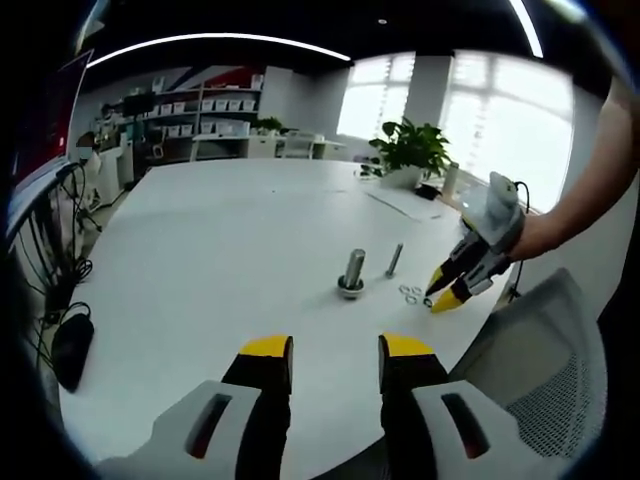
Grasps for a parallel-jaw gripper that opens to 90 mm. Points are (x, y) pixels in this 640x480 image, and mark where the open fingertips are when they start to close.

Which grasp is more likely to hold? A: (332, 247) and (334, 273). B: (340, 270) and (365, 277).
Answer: B

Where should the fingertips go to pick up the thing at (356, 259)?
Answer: [[338, 268], [367, 277]]

